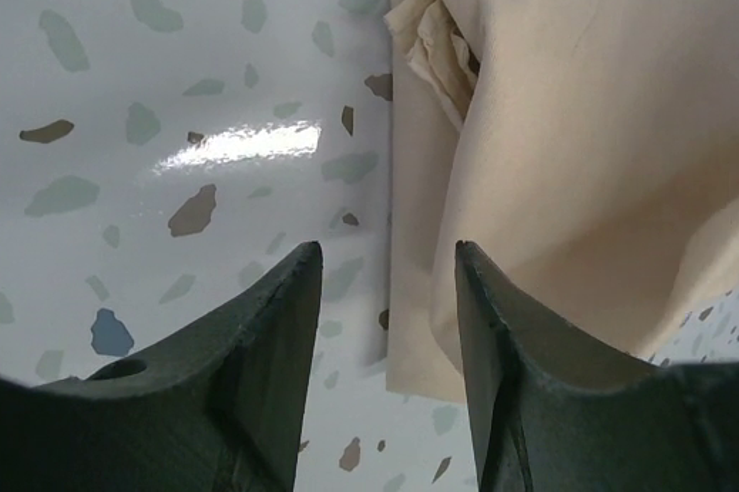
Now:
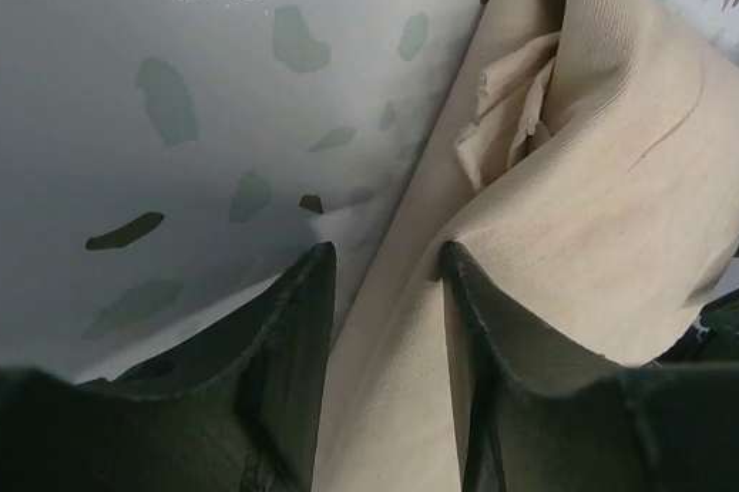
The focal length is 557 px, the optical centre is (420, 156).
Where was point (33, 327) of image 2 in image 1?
out of view
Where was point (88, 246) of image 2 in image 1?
[21, 137]
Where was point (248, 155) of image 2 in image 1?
[132, 89]
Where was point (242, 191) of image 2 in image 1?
[133, 117]
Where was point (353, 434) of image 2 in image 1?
hidden
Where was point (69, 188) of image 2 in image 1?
[4, 90]
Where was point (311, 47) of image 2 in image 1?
[163, 13]
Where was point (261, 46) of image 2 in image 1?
[123, 9]
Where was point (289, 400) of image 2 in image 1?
on the gripper
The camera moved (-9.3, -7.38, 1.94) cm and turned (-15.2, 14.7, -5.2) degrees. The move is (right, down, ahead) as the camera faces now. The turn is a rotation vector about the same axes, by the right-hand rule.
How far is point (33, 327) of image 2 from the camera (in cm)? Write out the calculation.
Match in image 1: out of view, so can't triangulate
Depth ~ 10.3 cm
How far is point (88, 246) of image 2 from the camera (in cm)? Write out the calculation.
Match in image 1: (21, 137)
Lens distortion: small
Corrected for the turn = (21, 137) rotated by (15.2, -14.7, 5.2) degrees = (-279, -103)
Disparity in x = -279 - 88 = -367 px
Pixels from centre = -279 - 420 = -699 px
Depth = (focal length * move right - pixels from centre * move ahead) / disparity = (557 * (-9.3) - (-699) * 1.94) / (-367) = (-5180.1 - (-1356.06)) / (-367) = -3824.04 / (-367) = 10.4 cm
